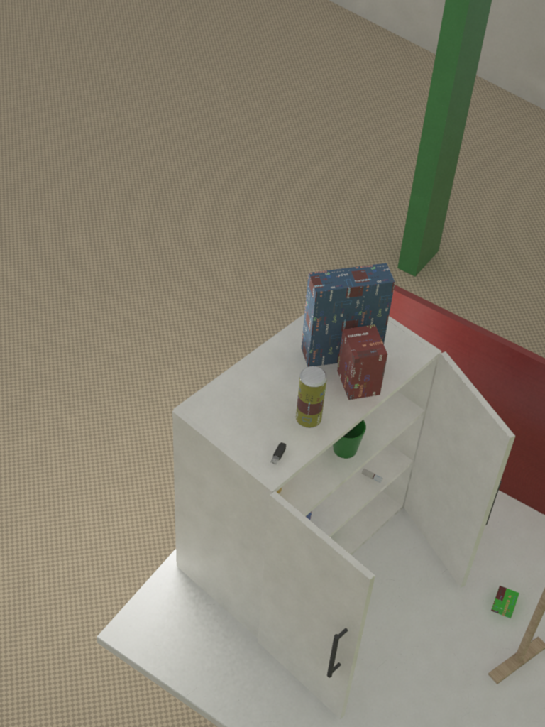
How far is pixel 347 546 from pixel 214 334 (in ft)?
5.026

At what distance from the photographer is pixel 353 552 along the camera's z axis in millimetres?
2740

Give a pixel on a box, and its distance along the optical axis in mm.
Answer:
[504, 601], 2647 mm

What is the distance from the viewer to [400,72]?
5342 mm

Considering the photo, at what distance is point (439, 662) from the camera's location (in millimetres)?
2560

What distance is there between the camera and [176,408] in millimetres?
2277

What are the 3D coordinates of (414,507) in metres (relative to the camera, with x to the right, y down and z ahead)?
(0.351, 0.357, 2.787)

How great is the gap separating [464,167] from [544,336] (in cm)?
102.5

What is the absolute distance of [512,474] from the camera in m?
3.055

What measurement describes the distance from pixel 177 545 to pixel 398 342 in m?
0.709

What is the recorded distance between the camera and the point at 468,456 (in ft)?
8.035

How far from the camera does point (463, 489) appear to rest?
2.519 m

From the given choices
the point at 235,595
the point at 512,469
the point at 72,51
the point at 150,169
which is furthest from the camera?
the point at 72,51

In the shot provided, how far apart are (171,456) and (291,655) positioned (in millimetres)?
1361

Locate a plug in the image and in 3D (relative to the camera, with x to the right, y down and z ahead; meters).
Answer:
(278,453), at (0.012, 0.176, 2.197)

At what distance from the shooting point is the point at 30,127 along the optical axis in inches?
193.11

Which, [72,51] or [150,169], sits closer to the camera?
[150,169]

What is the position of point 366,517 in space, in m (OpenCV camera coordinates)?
(0.235, 0.385, 2.804)

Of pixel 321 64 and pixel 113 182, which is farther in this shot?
pixel 321 64
